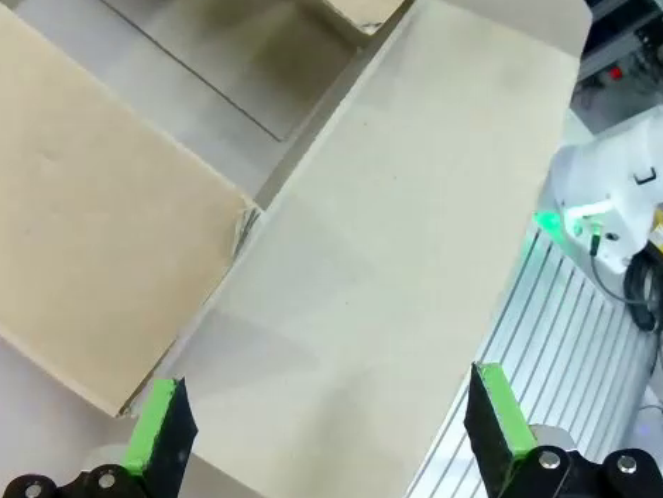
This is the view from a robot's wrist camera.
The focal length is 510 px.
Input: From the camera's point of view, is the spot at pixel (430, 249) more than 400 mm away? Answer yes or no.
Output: No.
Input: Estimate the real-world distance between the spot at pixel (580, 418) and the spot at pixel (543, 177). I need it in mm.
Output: 534 mm.
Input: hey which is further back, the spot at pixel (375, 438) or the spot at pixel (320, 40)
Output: The spot at pixel (320, 40).
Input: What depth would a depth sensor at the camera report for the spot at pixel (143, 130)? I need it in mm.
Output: 176 mm.
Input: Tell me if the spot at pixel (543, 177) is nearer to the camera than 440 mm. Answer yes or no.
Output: Yes.
